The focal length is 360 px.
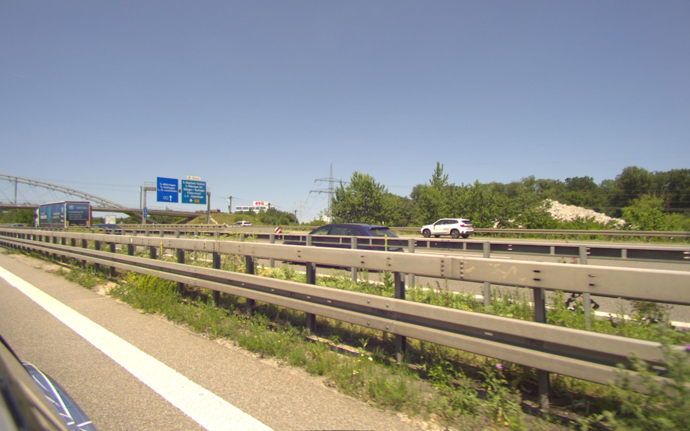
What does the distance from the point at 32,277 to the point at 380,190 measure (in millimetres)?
39250

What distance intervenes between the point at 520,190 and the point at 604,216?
2783 centimetres

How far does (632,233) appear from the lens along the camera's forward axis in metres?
23.3

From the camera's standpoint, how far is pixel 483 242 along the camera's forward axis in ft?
18.0

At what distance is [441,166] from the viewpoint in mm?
77959

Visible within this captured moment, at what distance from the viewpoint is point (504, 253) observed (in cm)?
543

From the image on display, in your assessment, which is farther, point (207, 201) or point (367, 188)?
point (207, 201)

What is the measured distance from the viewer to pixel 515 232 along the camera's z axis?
94.7ft

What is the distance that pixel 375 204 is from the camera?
149 ft

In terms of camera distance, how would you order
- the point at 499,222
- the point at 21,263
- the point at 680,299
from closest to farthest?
the point at 680,299
the point at 21,263
the point at 499,222

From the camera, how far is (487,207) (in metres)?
33.9

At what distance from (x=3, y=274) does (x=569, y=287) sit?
46.9 ft

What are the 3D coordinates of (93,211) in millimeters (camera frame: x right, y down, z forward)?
(-30059, -350, 43778)

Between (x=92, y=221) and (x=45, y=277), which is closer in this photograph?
(x=45, y=277)

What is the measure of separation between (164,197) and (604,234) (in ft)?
224

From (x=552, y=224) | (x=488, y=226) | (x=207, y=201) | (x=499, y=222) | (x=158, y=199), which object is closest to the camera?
(x=488, y=226)

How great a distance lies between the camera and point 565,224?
98.1 feet

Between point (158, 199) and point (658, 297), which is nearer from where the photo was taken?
point (658, 297)

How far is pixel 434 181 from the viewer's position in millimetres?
77643

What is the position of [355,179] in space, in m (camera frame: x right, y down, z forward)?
(2.14, -4.62, 48.90)

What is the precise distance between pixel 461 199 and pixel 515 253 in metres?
32.4

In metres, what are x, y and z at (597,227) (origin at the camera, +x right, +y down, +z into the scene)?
(20.25, 1.01, 28.19)

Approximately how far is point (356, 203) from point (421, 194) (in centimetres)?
986
